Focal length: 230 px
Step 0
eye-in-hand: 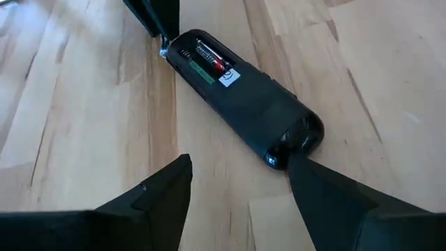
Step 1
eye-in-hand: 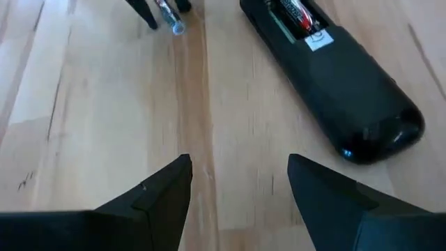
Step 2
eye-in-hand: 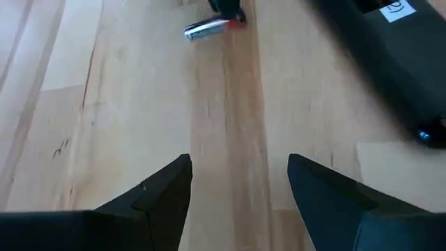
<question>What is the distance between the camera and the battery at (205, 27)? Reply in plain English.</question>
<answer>In camera coordinates, the battery at (205, 27) has a depth of 6 inches.</answer>
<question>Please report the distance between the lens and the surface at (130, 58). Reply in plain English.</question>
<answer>By my estimate, the surface at (130, 58) is 7 inches from the camera.</answer>
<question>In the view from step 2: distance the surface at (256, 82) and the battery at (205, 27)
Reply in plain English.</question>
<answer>The estimated distance from the battery at (205, 27) to the surface at (256, 82) is 2 inches.</answer>
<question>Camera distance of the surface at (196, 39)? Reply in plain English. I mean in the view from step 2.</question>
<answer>The depth of the surface at (196, 39) is 6 inches.</answer>
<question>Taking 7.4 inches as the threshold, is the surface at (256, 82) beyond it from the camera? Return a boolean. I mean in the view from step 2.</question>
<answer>false</answer>
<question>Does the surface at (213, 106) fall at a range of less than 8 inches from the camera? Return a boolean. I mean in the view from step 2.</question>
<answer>true</answer>
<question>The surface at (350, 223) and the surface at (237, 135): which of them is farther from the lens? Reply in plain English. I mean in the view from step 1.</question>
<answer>When the surface at (350, 223) and the surface at (237, 135) are compared by camera distance, the farther is the surface at (237, 135).</answer>
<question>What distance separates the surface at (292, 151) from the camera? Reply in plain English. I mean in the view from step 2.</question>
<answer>The camera is separated from the surface at (292, 151) by 5 inches.</answer>
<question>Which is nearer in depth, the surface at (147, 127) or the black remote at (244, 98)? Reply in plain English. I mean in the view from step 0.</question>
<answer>Measured from the camera, the closer of the surface at (147, 127) and the black remote at (244, 98) is the black remote at (244, 98).</answer>
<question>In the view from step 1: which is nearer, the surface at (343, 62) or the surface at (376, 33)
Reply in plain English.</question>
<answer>Between the surface at (343, 62) and the surface at (376, 33), the one closer to the camera is the surface at (343, 62).</answer>
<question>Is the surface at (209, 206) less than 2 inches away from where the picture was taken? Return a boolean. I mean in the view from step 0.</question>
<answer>false</answer>
